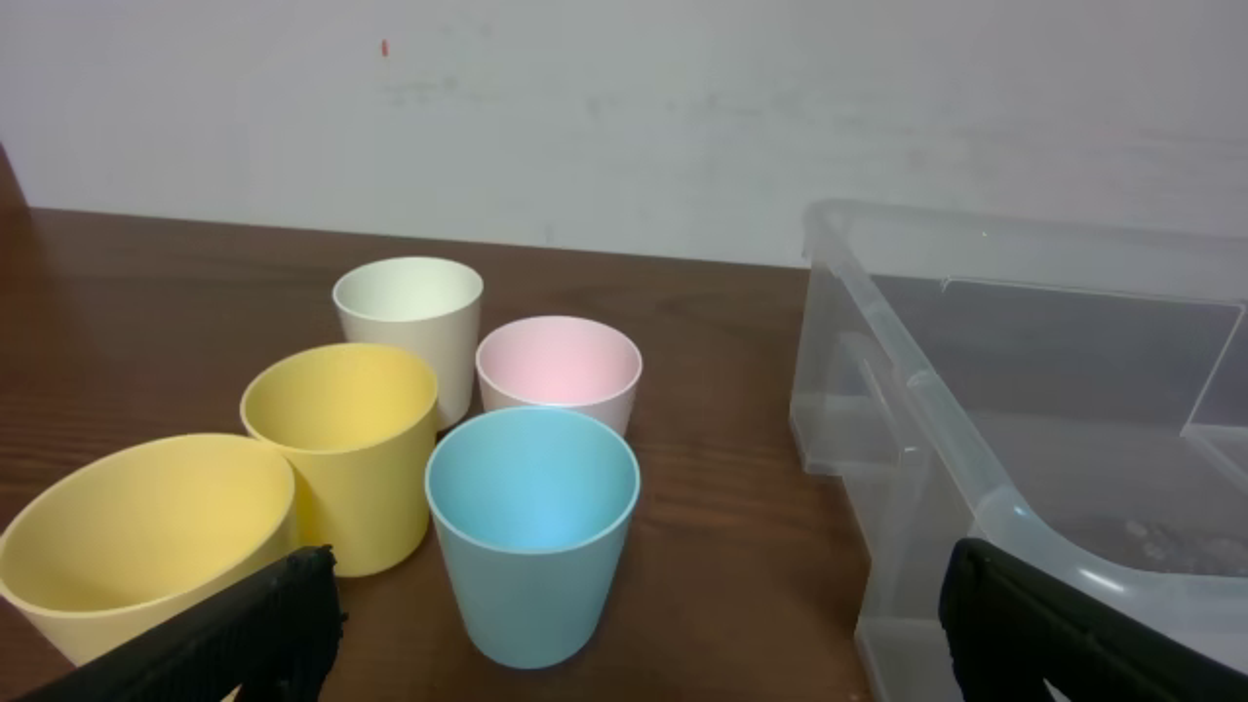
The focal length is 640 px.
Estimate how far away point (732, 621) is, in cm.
27.9
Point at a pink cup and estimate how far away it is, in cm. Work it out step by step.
Position in the image: (556, 361)
Opposite edges: (478, 354), (636, 382)
Span in pixels = √((636 - 478)² + (382 - 354)²) = 160 px
True span ≈ 8.4 cm
Depth = focal length · true span / span in pixels = 640 · 8.4 / 160 = 33.6 cm
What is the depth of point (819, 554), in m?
0.32
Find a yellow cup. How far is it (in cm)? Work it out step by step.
Position in the image: (340, 400)
Opposite edges: (315, 350), (414, 549)
Span in pixels = √((414 - 315)² + (549 - 350)²) = 222 px
True span ≈ 10.6 cm
Depth = focal length · true span / span in pixels = 640 · 10.6 / 222 = 30.6 cm
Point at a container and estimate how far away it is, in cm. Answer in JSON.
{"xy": [1020, 408], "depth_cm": 41.9}
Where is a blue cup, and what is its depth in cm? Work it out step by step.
Position in the image: (535, 474)
Opposite edges: (513, 408), (577, 649)
Span in pixels = √((577 - 513)² + (649 - 408)²) = 249 px
True span ≈ 10.0 cm
Depth = focal length · true span / span in pixels = 640 · 10.0 / 249 = 25.7 cm
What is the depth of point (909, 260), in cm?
36.8
